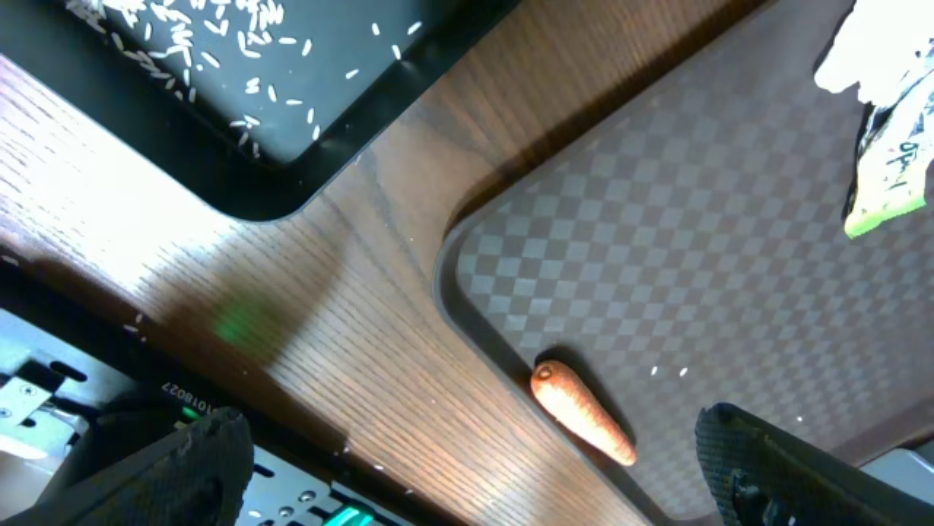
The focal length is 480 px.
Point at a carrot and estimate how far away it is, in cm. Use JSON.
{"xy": [562, 393], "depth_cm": 28.6}
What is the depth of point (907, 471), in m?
0.42
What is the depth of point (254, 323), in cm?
25.6
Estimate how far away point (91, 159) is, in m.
0.20
